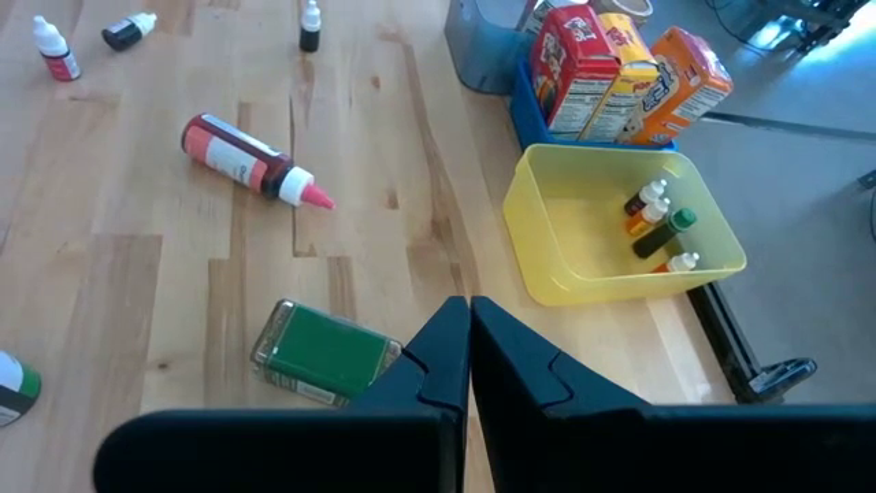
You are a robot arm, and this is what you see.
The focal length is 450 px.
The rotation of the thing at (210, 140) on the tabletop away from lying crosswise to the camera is 22 degrees.
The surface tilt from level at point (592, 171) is 84 degrees.
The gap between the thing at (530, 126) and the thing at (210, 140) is 197 mm.
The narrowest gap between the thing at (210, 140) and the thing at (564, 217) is 145 mm.
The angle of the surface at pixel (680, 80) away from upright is 12 degrees.
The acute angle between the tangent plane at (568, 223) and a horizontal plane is 0 degrees.
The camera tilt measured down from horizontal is 56 degrees.
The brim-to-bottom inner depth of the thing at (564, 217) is 63 mm.
